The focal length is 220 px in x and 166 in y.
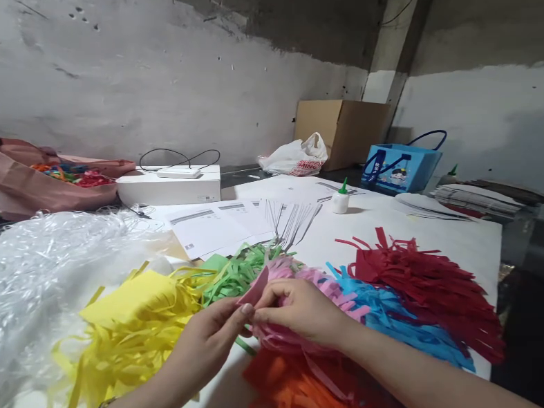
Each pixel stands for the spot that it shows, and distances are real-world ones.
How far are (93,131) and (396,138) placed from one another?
1942 mm

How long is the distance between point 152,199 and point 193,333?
0.65 metres

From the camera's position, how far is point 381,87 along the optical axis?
4.825 feet

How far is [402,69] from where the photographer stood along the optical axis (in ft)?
4.50

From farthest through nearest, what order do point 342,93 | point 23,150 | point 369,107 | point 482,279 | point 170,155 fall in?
1. point 342,93
2. point 369,107
3. point 170,155
4. point 23,150
5. point 482,279

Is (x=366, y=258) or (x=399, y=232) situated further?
(x=399, y=232)

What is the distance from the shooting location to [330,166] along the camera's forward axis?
1.37 meters

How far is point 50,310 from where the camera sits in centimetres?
35.1

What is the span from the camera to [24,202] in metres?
0.60

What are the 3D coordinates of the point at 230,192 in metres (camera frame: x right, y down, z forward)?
(-0.179, -0.072, 0.926)

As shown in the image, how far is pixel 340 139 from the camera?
3.988 ft

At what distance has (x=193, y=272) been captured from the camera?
0.46m

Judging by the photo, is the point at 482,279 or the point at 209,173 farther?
the point at 209,173

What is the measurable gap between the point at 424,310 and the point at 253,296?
12.02 inches

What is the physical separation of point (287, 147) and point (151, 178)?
0.70m

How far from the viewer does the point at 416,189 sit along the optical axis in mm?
1069

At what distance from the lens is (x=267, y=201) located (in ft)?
2.72

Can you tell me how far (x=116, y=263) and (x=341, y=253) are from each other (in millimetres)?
506

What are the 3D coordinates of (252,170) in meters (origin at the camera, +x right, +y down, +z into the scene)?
(-0.115, -0.264, 1.240)

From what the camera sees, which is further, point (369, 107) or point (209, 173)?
point (369, 107)

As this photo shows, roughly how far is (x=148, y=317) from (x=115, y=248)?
6.63 inches

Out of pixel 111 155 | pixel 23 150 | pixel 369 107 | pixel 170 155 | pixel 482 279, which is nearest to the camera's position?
pixel 482 279

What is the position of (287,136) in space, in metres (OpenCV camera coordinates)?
(0.093, -0.566, 1.330)
